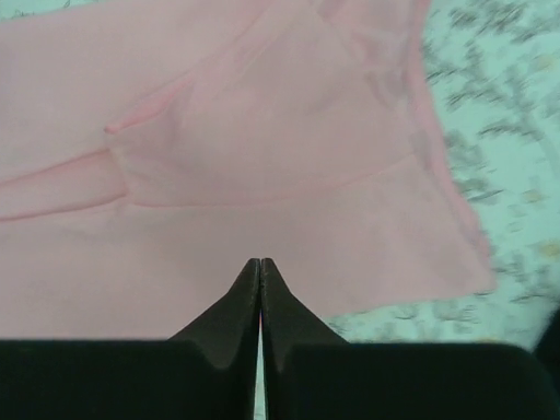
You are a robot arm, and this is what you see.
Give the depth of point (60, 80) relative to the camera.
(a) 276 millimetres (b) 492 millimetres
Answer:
(a)
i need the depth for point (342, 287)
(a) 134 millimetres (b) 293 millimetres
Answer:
(b)
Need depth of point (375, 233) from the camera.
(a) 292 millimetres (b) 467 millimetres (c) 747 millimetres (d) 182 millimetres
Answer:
(a)
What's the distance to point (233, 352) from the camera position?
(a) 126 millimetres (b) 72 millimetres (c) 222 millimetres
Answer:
(b)
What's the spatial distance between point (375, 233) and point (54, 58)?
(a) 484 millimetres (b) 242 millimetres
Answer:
(b)
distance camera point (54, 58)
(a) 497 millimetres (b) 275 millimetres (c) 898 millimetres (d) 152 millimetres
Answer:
(b)
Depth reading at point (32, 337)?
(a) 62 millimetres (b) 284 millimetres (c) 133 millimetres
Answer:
(b)
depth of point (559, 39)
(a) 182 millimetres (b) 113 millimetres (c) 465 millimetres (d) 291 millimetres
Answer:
(d)
